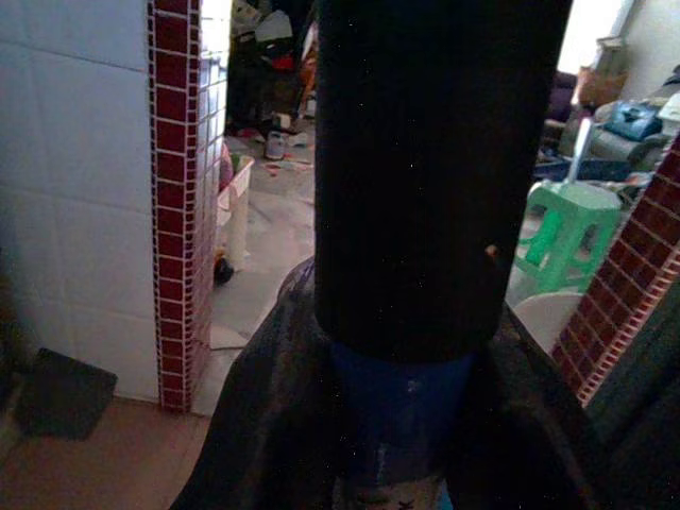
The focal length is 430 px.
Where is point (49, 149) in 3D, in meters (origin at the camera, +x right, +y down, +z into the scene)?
(-0.484, -0.164, 0.716)

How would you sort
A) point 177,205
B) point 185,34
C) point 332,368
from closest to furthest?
point 332,368 < point 185,34 < point 177,205

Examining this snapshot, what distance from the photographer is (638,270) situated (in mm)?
858

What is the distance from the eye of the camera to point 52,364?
3.030 feet

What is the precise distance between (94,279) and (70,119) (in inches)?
12.18

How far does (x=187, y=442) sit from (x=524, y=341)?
1.014m

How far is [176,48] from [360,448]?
0.676 m

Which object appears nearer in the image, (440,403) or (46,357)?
(440,403)

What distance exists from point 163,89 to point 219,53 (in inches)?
5.29

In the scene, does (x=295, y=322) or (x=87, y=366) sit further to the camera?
(x=87, y=366)

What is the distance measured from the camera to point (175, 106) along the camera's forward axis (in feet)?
2.152

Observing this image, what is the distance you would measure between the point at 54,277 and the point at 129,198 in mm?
263

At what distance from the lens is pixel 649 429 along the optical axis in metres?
0.922

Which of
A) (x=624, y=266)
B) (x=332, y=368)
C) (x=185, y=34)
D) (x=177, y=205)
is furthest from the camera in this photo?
(x=624, y=266)

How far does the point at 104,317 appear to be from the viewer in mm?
880

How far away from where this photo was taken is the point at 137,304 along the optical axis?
33.66 inches

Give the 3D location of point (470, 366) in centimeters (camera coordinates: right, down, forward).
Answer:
(1.9, 1.7, 6.3)

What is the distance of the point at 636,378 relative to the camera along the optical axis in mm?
905

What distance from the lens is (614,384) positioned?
920 mm

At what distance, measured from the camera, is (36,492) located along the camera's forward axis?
802mm

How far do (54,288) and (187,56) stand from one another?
0.549m

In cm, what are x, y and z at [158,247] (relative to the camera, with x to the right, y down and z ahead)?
(-32.9, -0.2, 78.0)

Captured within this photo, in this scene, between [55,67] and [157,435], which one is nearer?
[55,67]
